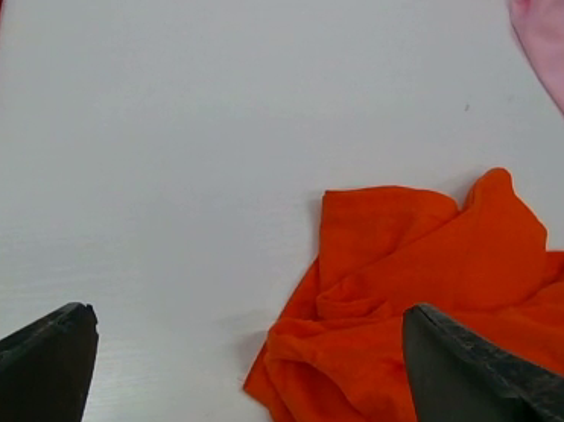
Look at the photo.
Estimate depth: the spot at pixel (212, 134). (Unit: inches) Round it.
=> 16 in
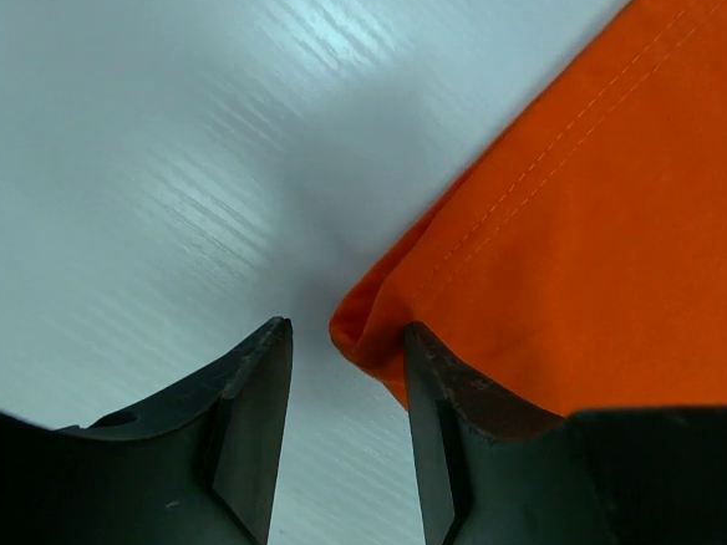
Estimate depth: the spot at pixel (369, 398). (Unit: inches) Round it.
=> 7 in
